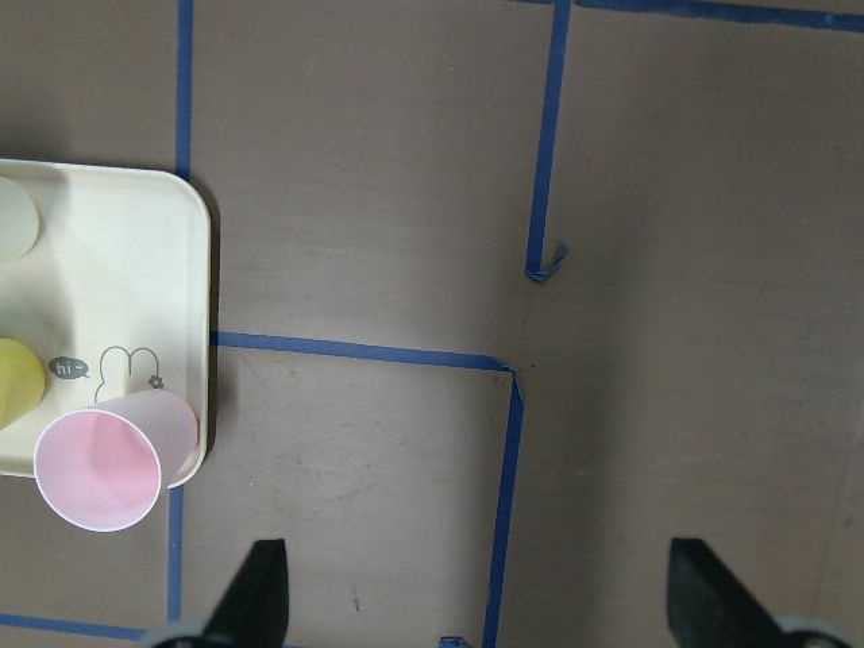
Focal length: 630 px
Left/right offset of the tray at [105, 297] with respect to the end effector, in inches? A rough figure will do. Write numbers in words.
=> left by ten inches
Say whether I should move up or down, in my camera's view, to point at the tray at [105, 297].
=> up
What distance is the pale pink plastic cup at [105, 459] from the robot's fingertips, in inches? A rough figure will do. Write numbers in words.
=> fourteen inches
